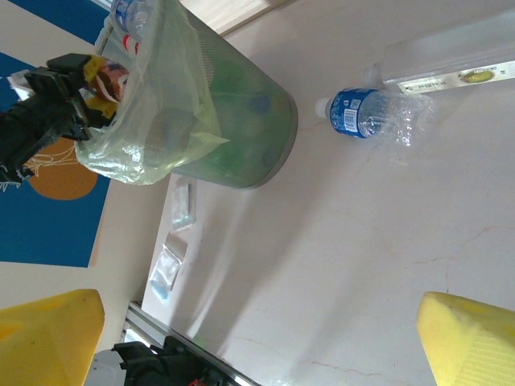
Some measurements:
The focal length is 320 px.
Question: When the blue label at pixel column 346, row 106 is dragged toward the photo's centre, which side of it leads, left or right?
Answer: left

Question: To start with the leftmost of the two items in the image, which should the arm pick up, the blue label at pixel column 346, row 106 or the printed label at pixel column 501, row 71?
Answer: the blue label

